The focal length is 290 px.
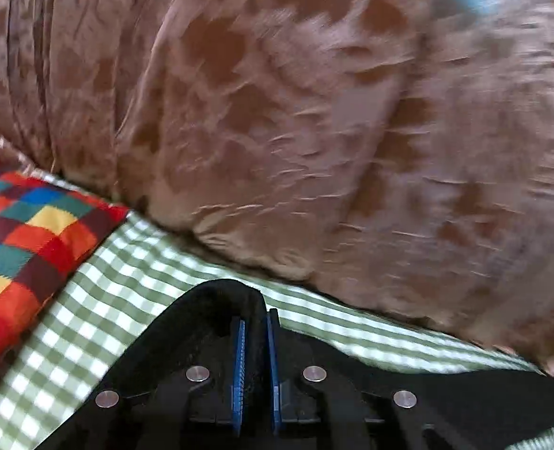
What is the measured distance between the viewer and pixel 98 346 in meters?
0.222

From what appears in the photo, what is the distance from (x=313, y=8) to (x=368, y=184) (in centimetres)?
17.5

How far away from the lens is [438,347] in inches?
14.77

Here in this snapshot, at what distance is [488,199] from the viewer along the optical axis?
252 millimetres

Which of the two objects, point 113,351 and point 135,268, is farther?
point 135,268

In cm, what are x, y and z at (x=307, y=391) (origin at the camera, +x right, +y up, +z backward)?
(0.9, -4.5, -7.0)

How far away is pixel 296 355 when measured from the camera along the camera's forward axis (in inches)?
3.46

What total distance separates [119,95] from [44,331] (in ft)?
0.862

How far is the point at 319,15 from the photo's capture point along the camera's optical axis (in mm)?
192

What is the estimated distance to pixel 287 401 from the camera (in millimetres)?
66

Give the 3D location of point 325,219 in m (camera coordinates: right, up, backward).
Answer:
(0.052, 0.006, -0.308)

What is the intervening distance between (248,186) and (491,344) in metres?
0.528

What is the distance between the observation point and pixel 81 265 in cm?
26.7

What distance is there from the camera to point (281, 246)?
33.9cm

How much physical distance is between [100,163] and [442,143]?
0.398m

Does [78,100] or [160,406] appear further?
[78,100]

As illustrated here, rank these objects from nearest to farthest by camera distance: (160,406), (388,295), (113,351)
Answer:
(160,406) → (113,351) → (388,295)

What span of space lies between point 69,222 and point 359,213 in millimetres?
315

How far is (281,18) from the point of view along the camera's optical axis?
19.5cm

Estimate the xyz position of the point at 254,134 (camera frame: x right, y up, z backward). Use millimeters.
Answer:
(-19, 82, -256)

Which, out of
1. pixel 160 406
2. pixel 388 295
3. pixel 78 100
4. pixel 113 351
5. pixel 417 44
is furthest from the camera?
pixel 388 295

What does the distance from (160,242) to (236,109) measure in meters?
0.206

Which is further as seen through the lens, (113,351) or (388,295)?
(388,295)
